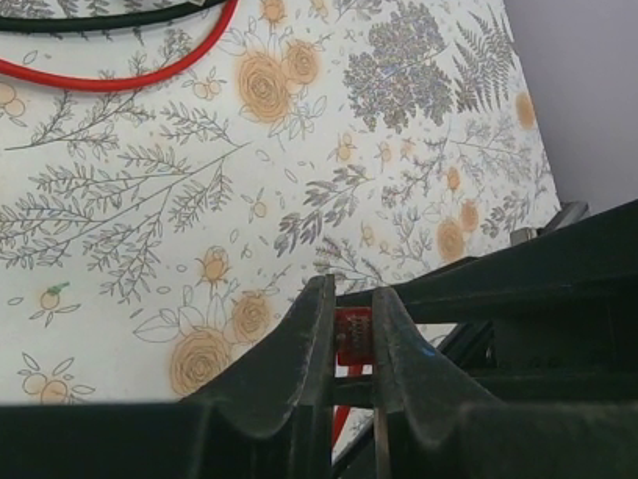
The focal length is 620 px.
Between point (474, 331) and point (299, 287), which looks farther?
point (474, 331)

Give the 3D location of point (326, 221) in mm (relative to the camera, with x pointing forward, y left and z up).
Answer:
(413, -5, 12)

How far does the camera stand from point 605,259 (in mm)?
150

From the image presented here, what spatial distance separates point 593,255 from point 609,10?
563mm

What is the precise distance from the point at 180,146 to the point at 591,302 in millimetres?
238

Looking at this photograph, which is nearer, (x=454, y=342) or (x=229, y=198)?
(x=229, y=198)

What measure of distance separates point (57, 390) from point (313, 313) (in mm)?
208

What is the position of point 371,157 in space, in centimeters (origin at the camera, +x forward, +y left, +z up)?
(45.3, -3.9, 6.1)

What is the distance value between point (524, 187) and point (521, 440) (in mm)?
629

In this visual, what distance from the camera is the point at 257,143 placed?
0.376m

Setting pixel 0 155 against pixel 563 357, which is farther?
pixel 0 155

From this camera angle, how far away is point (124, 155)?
0.315m

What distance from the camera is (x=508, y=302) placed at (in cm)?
15.9

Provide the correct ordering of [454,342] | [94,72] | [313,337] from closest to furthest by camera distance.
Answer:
[313,337] → [94,72] → [454,342]

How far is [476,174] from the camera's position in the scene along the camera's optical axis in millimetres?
558

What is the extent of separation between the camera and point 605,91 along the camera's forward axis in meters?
0.643

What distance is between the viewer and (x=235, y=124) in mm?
366

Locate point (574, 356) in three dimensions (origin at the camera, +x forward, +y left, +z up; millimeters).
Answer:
(173, -74, -34)

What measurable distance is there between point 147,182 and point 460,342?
28.9 cm

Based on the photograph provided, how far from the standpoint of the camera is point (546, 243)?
15.8 centimetres

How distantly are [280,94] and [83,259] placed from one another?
16.5 centimetres

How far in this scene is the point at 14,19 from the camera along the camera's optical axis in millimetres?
277

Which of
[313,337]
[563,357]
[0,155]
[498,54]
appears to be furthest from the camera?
[498,54]
